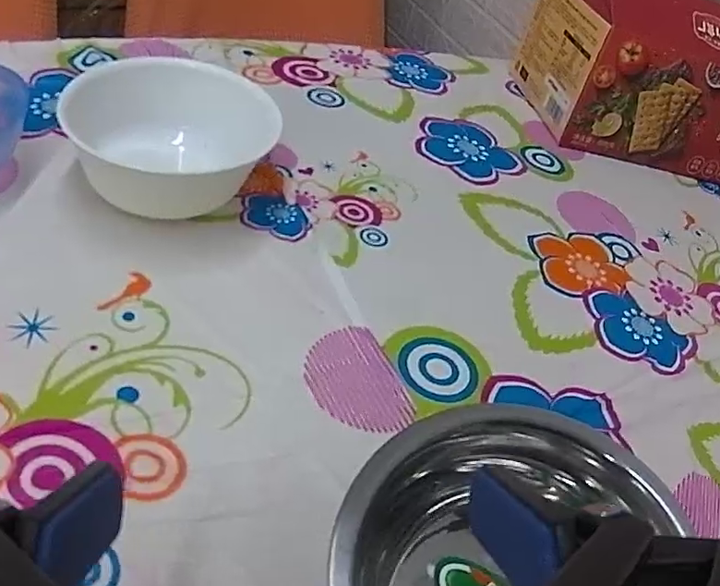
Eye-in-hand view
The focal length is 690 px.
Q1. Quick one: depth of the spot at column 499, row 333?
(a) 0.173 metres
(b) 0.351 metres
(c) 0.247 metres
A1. b

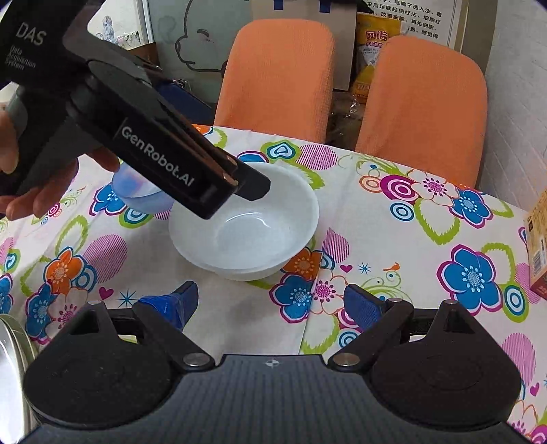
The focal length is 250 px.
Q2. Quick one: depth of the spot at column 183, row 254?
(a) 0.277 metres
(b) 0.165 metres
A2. b

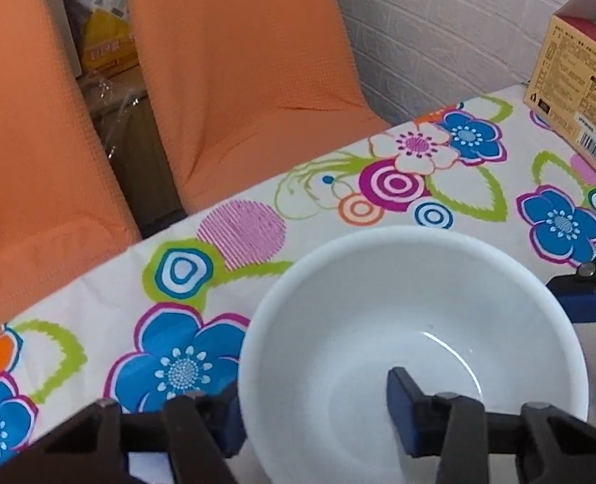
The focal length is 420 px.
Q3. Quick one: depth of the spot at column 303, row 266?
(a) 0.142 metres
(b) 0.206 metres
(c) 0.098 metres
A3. a

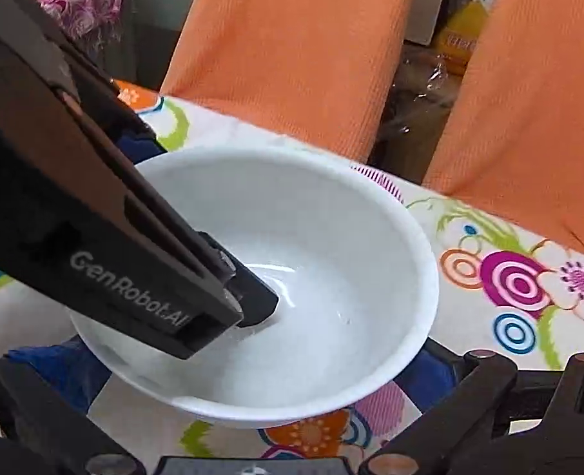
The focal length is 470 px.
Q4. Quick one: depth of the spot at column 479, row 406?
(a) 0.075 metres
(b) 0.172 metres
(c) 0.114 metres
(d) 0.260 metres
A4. a

